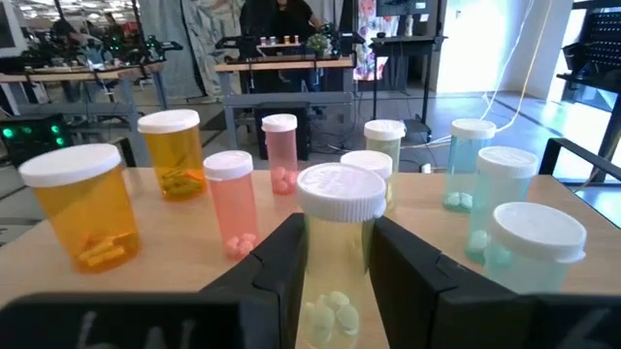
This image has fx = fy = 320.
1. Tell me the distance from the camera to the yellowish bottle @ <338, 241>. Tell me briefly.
Looks like 9.2 cm.
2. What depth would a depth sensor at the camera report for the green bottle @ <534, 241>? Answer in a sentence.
The camera is 9.9 cm from the green bottle @ <534, 241>.
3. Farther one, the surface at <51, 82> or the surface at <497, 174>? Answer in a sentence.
The farther one is the surface at <51, 82>.
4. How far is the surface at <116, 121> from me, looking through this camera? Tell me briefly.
333.9 cm.
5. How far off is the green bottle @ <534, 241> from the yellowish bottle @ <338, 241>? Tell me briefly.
Straight line: 6.4 cm.
